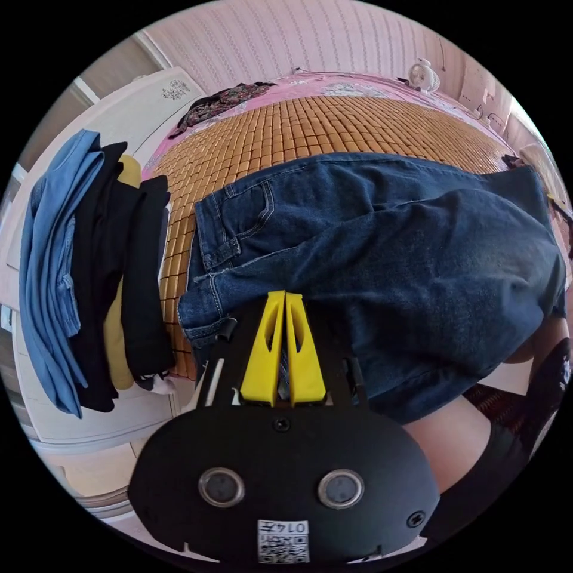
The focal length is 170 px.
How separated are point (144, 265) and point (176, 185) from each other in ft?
0.999

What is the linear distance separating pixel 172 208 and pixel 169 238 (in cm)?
9.5

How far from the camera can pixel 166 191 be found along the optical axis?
202 mm

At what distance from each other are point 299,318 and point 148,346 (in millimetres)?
223

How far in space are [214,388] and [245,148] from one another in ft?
1.471

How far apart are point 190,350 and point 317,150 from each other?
396mm

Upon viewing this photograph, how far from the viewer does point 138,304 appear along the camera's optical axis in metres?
0.170

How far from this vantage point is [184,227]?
264 mm

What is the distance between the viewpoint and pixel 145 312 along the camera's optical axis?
178 millimetres

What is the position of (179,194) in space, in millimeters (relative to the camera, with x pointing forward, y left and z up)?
(306, 257, 230)

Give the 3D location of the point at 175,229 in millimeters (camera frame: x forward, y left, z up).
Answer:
(271, 219, 122)

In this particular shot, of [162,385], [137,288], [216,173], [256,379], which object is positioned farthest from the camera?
[216,173]

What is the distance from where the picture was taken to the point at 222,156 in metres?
0.308

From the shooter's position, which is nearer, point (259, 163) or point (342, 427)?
point (342, 427)

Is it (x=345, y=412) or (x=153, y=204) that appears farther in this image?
(x=153, y=204)

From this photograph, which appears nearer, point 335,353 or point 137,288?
point 335,353

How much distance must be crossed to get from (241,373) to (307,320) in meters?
0.047

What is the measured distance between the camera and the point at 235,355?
2.93 inches

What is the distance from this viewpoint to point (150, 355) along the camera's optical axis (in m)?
0.176

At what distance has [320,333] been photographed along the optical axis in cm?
8.8

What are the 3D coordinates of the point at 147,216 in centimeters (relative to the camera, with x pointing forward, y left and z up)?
(17.2, 19.9, 10.7)

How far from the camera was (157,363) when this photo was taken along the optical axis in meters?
0.180

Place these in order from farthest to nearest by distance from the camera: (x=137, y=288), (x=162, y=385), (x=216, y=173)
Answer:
(x=216, y=173), (x=162, y=385), (x=137, y=288)
